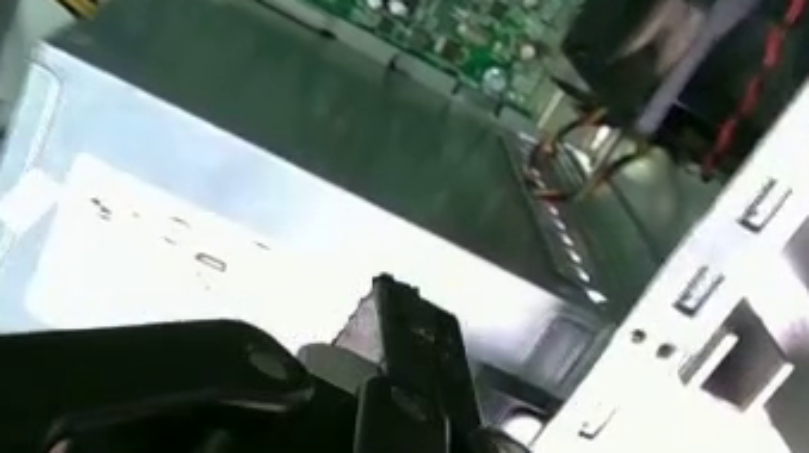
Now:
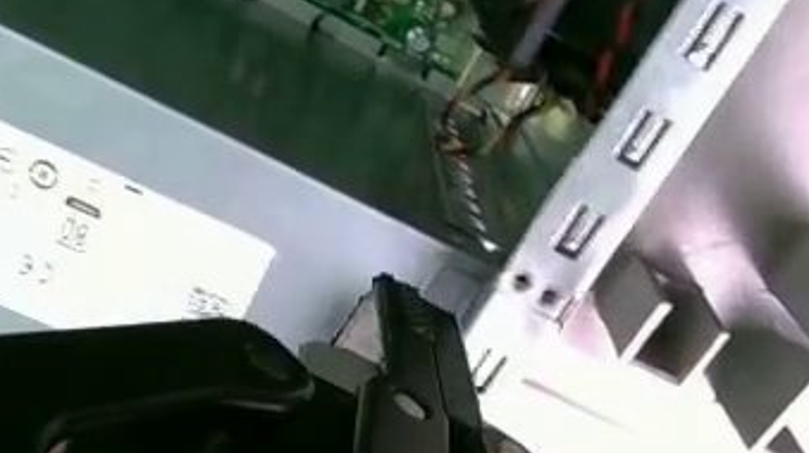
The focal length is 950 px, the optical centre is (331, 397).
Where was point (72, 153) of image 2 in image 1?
[205, 211]
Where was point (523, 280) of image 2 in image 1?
[640, 334]
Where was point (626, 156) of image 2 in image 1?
[748, 220]
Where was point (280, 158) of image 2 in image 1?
[404, 216]
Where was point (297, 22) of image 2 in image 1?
[374, 61]
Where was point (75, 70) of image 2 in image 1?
[212, 133]
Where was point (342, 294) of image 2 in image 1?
hidden
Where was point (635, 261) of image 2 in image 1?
hidden
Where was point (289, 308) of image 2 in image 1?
hidden
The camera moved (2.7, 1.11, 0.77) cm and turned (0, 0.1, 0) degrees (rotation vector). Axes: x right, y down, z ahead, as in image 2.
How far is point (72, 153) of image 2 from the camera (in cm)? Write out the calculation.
In image 1: (205, 211)
Lens distortion: small
Corrected for the turn = (205, 211) rotated by (0, -0.1, 0) degrees = (203, 211)
Disparity in x = 203 - 72 = 131 px
Pixels from centre = 203 - 331 = -128 px
Depth = (focal length * move right - pixels from centre * move ahead) / disparity = (950 * 2.7 - (-128) * 0.77) / 131 = (2565 - (-98.56)) / 131 = 2663.56 / 131 = 20.3 cm
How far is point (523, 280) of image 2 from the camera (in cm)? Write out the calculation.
In image 1: (640, 334)
Lens distortion: small
Corrected for the turn = (640, 334) rotated by (0, -0.1, 0) degrees = (638, 334)
Disparity in x = 638 - 523 = 115 px
Pixels from centre = 638 - 331 = 307 px
Depth = (focal length * move right - pixels from centre * move ahead) / disparity = (950 * 2.7 - 307 * 0.77) / 115 = (2565 - 236.39) / 115 = 2328.61 / 115 = 20.2 cm
